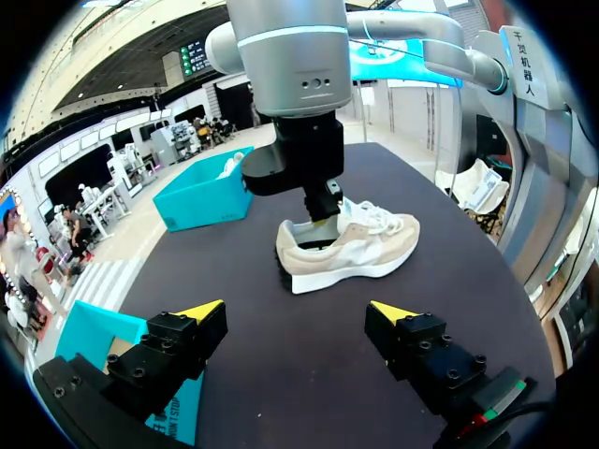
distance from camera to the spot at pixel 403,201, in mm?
507 mm, roughly.

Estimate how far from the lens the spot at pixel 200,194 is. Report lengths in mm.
It's roughly 511 mm from the lens.

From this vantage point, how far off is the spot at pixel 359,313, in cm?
Approximately 28.4 cm.

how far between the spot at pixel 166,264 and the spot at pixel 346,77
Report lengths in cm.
I get 57.4 cm.

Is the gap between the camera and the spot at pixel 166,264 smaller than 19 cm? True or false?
false

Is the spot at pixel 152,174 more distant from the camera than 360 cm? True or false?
true

